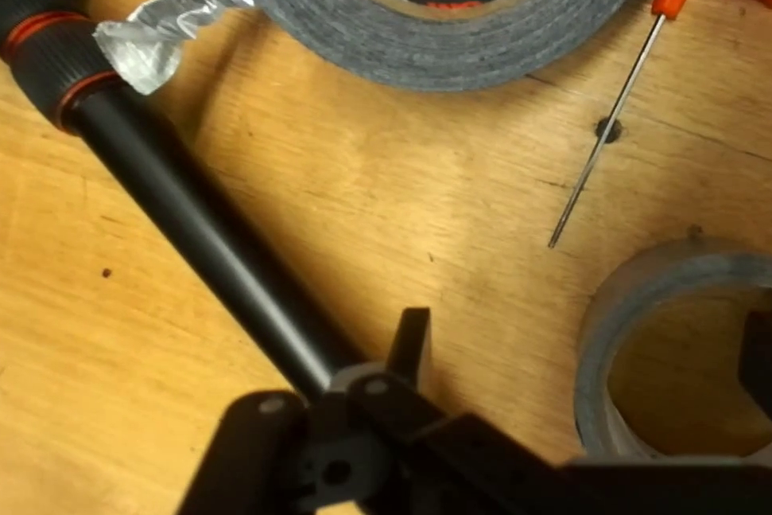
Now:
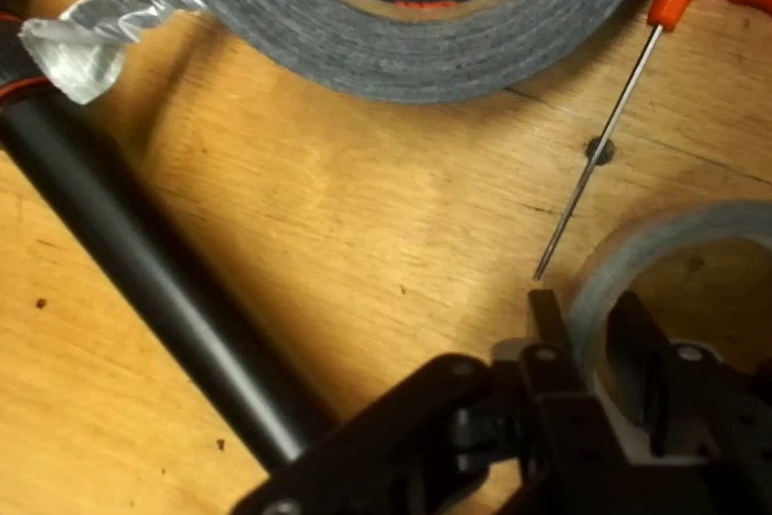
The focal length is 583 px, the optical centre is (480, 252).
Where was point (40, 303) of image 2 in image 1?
[106, 273]
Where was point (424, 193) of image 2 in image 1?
[449, 170]
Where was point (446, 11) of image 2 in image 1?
[471, 11]
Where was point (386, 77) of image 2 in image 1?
[418, 69]
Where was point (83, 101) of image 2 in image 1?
[147, 92]
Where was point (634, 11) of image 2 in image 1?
[640, 2]
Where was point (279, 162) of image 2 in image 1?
[318, 144]
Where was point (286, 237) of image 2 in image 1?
[325, 211]
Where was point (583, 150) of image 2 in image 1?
[594, 129]
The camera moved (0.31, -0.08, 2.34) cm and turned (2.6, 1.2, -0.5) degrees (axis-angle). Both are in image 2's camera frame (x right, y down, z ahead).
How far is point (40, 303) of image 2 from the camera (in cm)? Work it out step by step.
Same point in image 1: (106, 273)
Lens distortion: small
Without the rotation = (106, 273) rotated by (-2.6, -1.2, 0.5) degrees = (87, 297)
Parallax in x = 87 - 40 = 47 px
Pixels from centre = 87 - 480 = -393 px
Depth = (focal length * move right - pixels from centre * move ahead) / parallax = (583 * 0.31 - (-393) * 2.34) / 47 = (180.73 - (-919.62)) / 47 = 1100.35 / 47 = 23.4 cm
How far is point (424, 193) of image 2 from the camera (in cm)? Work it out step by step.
Same point in image 1: (449, 170)
Lens distortion: small
Without the rotation = (449, 170) rotated by (-2.6, -1.2, 0.5) degrees = (438, 196)
Parallax in x = 438 - 424 = 14 px
Pixels from centre = 438 - 480 = -42 px
Depth = (focal length * move right - pixels from centre * move ahead) / parallax = (583 * 0.31 - (-42) * 2.34) / 14 = (180.73 - (-98.28)) / 14 = 279.01 / 14 = 19.9 cm
